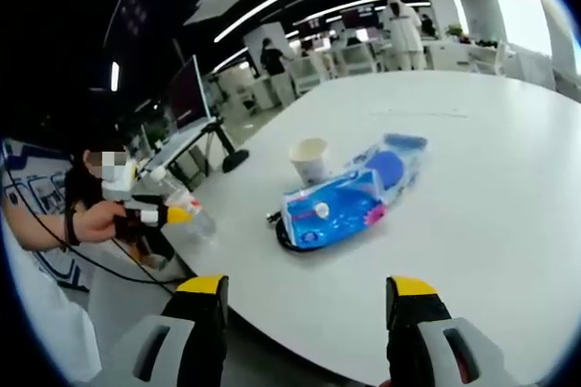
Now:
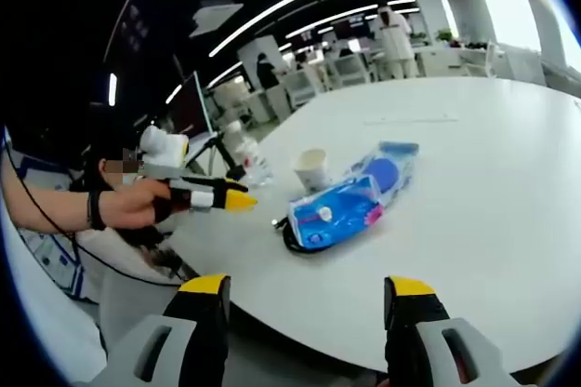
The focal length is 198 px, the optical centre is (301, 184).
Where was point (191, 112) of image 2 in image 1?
[189, 97]
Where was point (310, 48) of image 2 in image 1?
[318, 36]
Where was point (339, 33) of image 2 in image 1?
[347, 23]
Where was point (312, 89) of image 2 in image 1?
[318, 77]
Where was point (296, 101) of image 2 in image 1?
[300, 88]
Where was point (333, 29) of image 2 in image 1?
[341, 18]
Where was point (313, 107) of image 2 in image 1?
[315, 95]
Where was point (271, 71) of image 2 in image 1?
[279, 57]
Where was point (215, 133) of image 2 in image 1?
[213, 118]
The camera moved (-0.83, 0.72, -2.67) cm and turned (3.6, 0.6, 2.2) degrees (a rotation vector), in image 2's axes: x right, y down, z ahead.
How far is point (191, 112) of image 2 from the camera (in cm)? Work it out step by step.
In image 1: (189, 97)
Lens distortion: too large to triangulate
Depth ≈ 61.0 cm
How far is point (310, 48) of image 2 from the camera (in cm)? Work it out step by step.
In image 1: (318, 36)
Lens distortion: too large to triangulate
Depth ≈ 289.6 cm
